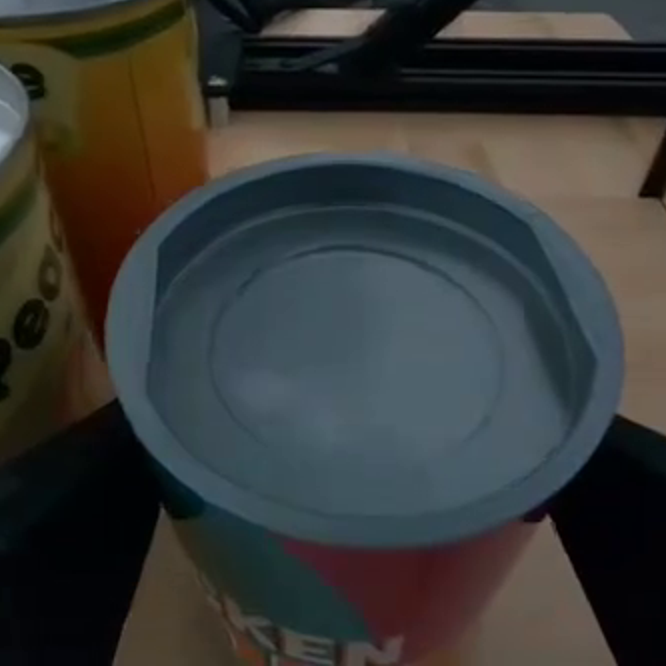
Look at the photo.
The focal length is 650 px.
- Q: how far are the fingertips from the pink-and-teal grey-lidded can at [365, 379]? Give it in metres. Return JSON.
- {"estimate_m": 0.027}
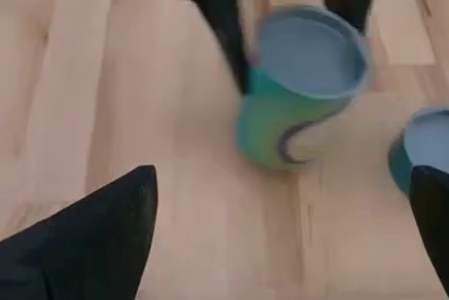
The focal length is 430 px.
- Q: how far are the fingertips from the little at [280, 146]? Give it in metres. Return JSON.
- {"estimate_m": 0.157}
